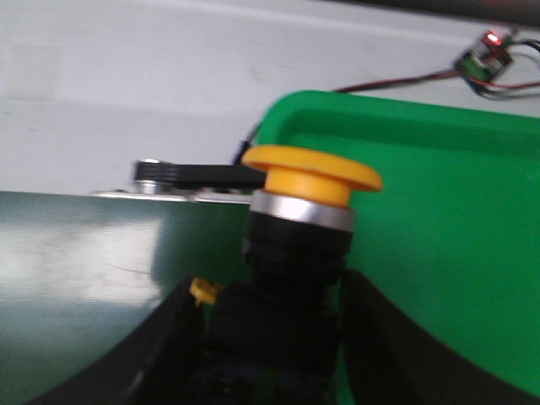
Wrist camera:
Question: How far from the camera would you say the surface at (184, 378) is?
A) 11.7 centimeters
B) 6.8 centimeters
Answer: B)

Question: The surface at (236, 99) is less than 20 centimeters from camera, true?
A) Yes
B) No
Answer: B)

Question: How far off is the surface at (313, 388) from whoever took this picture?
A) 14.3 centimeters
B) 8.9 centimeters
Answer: B)

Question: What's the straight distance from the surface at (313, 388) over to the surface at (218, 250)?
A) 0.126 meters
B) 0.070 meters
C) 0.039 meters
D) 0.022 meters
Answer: A)

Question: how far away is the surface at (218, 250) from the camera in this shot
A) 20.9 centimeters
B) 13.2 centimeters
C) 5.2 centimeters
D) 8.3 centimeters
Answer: A)

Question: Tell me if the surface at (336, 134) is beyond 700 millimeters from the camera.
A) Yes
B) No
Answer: B)

